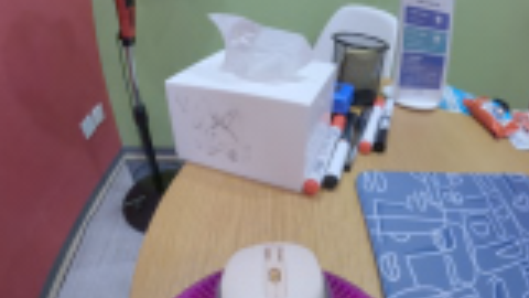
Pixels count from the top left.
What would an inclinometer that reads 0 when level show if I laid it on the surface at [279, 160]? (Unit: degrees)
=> 89
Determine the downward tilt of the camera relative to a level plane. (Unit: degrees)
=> 35
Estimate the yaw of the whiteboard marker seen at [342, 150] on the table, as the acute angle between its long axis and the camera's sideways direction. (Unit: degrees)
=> 66
